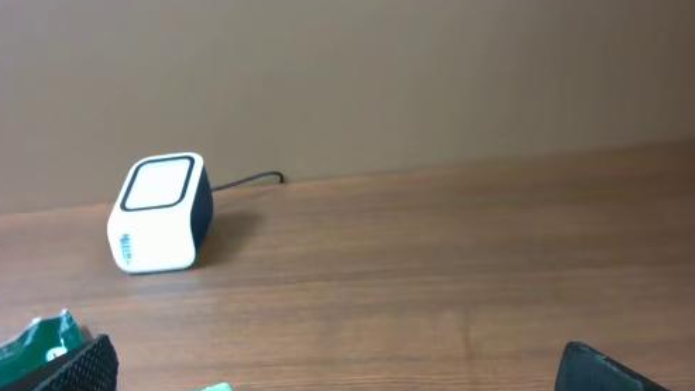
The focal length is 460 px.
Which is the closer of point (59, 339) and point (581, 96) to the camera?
point (59, 339)

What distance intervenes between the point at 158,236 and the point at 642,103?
1.951ft

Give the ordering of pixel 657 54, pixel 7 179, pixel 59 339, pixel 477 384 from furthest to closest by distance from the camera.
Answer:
1. pixel 7 179
2. pixel 657 54
3. pixel 59 339
4. pixel 477 384

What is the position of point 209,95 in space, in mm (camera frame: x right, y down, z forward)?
(-178, -129, 585)

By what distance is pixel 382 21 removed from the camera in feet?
1.773

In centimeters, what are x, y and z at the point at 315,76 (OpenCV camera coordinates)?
(-4.1, -14.8, 57.2)

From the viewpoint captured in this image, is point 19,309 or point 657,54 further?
point 657,54

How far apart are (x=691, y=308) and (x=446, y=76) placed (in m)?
0.350

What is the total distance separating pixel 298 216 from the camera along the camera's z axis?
54.3cm

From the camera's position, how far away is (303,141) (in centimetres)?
61.1

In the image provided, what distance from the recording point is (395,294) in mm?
395

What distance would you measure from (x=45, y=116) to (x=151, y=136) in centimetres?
14.3

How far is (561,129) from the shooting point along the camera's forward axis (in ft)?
1.955

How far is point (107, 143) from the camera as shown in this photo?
2.024ft

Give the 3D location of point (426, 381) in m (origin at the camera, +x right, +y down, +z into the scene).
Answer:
(0.053, 0.125, 0.309)

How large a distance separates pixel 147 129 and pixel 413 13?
1.231ft

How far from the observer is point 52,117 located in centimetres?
60.1

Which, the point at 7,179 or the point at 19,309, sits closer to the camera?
the point at 19,309

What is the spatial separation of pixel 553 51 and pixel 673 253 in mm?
274

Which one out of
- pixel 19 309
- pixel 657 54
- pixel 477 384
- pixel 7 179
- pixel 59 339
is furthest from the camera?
pixel 7 179

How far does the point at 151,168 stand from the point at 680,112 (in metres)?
0.650

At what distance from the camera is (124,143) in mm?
617

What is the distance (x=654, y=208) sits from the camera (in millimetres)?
464
